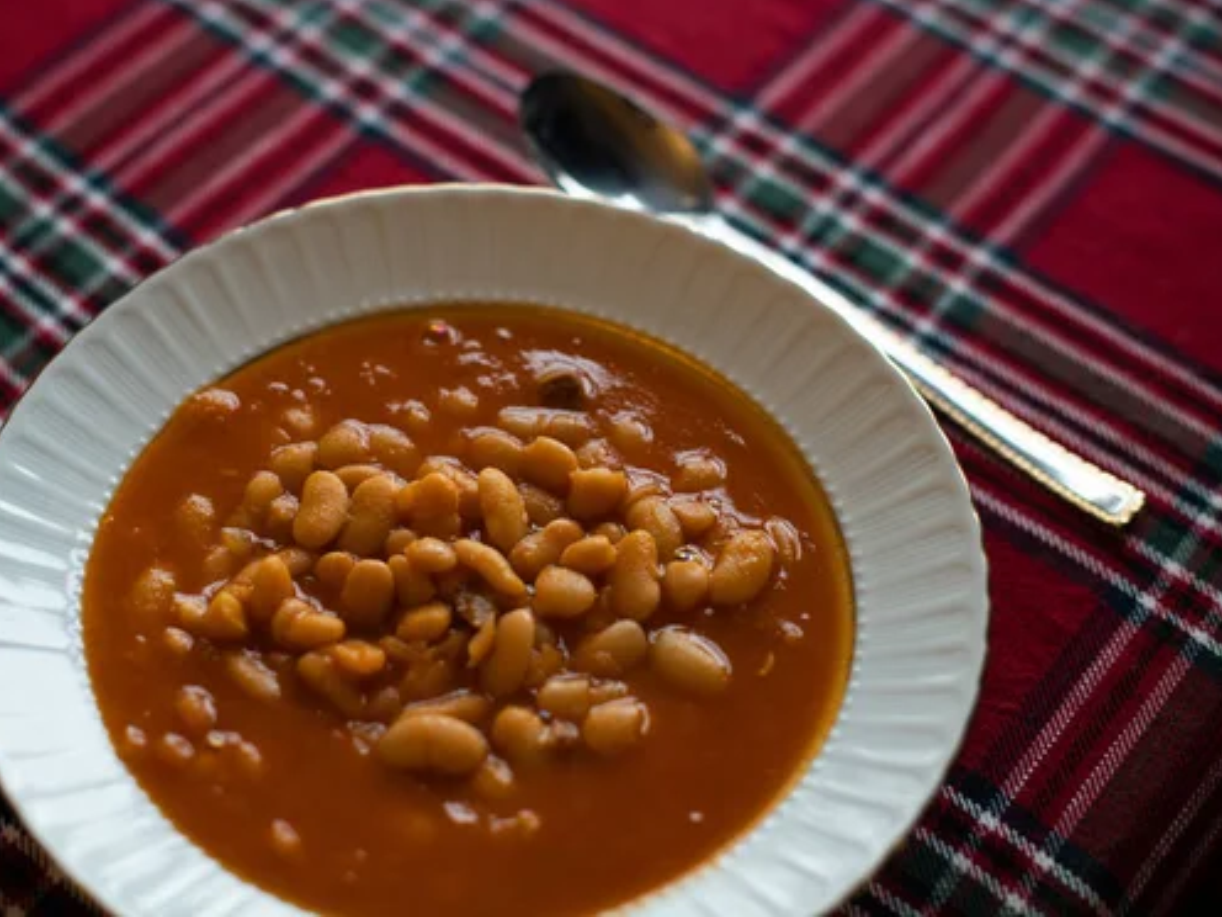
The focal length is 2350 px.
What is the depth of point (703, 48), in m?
0.615
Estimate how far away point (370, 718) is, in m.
0.456
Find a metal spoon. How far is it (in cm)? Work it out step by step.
Position in the image: (683, 195)
Opposite edges: (526, 92), (1132, 516)
Apparent size = √((1132 - 526)² + (516 - 92)²) = 740 px
Actual size ≈ 17.9 cm
Depth = focal length · actual size / apparent size = 2350 · 17.9 / 740 = 56.8 cm
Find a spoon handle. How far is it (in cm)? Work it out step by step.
Position in the image: (962, 395)
Opposite edges: (691, 223), (1129, 518)
Apparent size = √((1129 - 691)² + (518 - 223)²) = 528 px
Actual size ≈ 11.7 cm
Depth = focal length · actual size / apparent size = 2350 · 11.7 / 528 = 52.1 cm
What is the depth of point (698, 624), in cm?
47.0
